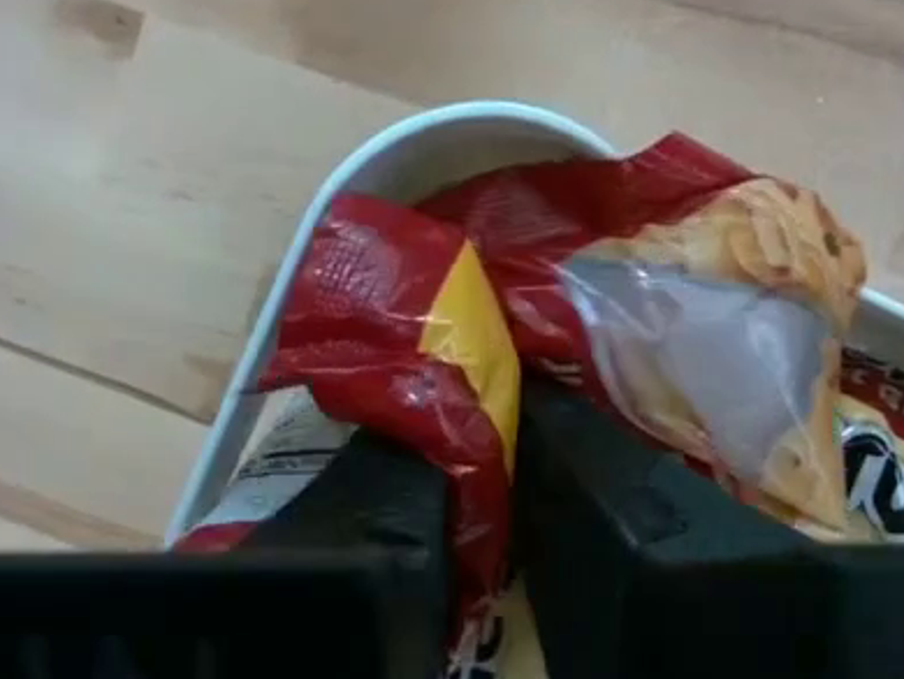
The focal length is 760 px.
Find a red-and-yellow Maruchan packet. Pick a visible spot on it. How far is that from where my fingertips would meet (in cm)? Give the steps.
Where the fingertips would meet: at (493, 399), depth ≈ 10.9 cm
Red-and-yellow Maruchan packet: at (680, 265), depth ≈ 9.3 cm
Forward = object depth - fingertip depth = 9.3 - 10.9 = -1.6 cm
Right of the fingertips ≈ 2.2 cm
Down from the fingertips ≈ -1.9 cm
Straight-line distance = sqrt(forward^2 + right^2 + down^2) = sqrt((-1.6)^2 + 2.2^2 + (-1.9)^2) = 3.3 cm
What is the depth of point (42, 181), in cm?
18.5
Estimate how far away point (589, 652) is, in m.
0.070
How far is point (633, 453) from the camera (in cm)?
7.5
